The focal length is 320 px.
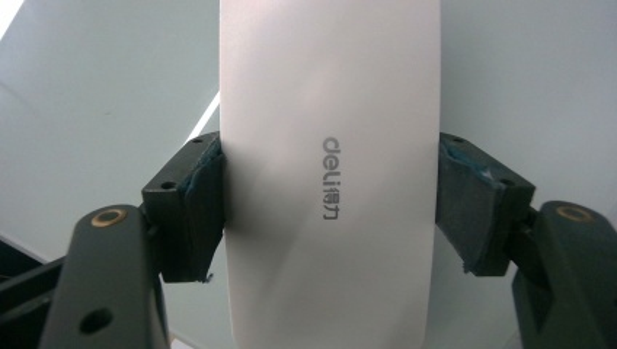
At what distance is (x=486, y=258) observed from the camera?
0.070 metres

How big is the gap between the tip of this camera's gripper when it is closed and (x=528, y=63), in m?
0.114

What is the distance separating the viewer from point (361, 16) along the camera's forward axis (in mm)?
87

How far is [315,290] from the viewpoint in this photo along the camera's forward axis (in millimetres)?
97

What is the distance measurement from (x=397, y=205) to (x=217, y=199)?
5.2 centimetres

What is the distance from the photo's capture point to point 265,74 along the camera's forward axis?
89 millimetres

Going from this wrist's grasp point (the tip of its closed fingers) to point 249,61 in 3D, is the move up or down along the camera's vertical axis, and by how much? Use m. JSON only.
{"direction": "up", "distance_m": 0.027}

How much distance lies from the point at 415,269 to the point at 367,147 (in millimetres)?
40

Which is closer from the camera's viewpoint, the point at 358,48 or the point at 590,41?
the point at 358,48

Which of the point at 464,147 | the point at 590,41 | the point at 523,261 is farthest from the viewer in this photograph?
the point at 590,41

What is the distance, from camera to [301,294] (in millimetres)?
97

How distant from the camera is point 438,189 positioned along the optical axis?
0.092 metres

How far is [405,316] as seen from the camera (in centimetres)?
9.8

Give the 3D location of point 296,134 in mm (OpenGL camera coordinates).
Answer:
(-4, 11, -90)

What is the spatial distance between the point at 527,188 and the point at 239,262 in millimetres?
77

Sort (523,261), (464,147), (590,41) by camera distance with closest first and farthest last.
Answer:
(523,261)
(464,147)
(590,41)

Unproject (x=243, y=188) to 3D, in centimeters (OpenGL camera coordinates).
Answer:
(-1.9, -0.4, -9.3)

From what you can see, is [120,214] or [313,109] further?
[313,109]

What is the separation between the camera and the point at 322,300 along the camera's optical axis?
9.8 cm

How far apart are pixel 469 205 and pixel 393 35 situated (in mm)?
50

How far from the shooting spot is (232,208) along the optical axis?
94 mm

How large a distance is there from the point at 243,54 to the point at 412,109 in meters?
0.050

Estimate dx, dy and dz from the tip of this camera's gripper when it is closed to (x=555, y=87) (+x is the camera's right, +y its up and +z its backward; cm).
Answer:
(10.8, 3.5, -3.5)

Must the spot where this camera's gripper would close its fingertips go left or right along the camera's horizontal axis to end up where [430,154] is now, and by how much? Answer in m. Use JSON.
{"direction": "right", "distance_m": 0.030}

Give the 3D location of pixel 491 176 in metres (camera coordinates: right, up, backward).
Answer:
(0.040, 0.000, -0.069)

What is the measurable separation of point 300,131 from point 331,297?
0.052 meters

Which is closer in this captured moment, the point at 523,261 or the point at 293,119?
the point at 523,261
